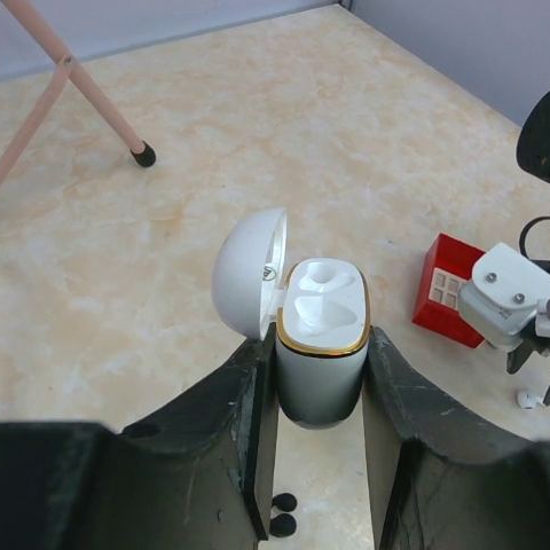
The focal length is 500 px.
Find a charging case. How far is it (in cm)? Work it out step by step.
Pixel: (315, 300)
Endpoints: (241, 221), (358, 395)
Span in pixels = √((358 − 241)² + (395 − 221)²) = 210 px
Physical span ≈ 5.3 cm
Depth = focal length × physical span / span in pixels = 500 × 5.3 / 210 = 12.6 cm
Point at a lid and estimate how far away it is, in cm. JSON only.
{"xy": [248, 268], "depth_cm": 11.6}
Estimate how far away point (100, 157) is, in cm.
48.5
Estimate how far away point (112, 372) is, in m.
0.36
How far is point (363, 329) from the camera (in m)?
0.12
